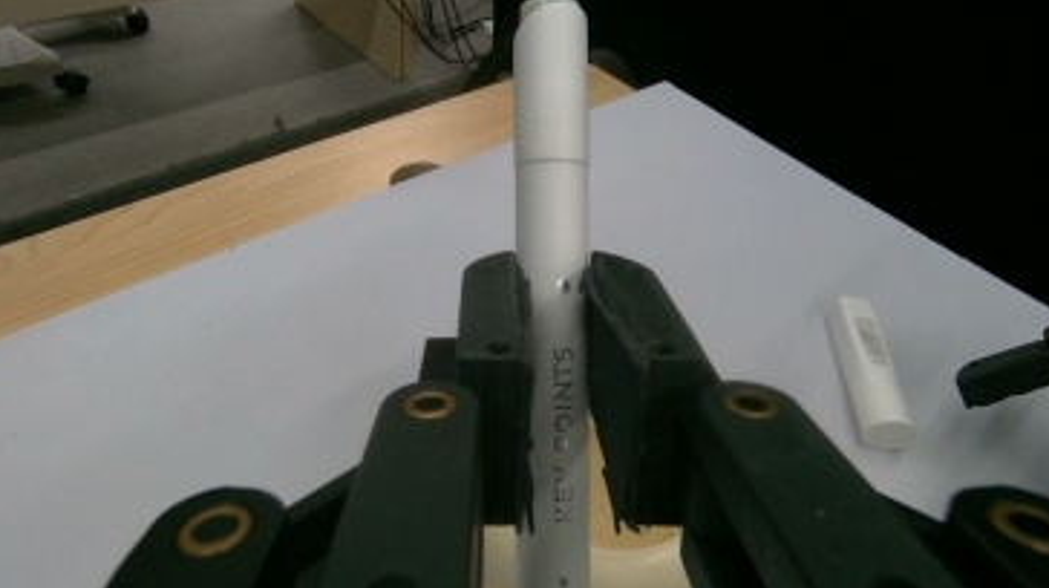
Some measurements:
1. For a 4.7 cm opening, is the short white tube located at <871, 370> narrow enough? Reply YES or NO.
YES
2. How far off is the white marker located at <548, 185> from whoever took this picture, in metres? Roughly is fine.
0.09 m
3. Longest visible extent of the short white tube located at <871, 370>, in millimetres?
88 mm
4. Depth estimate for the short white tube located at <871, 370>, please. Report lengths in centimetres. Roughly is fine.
32 cm
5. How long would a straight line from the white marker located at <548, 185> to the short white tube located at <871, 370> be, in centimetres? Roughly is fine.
31 cm
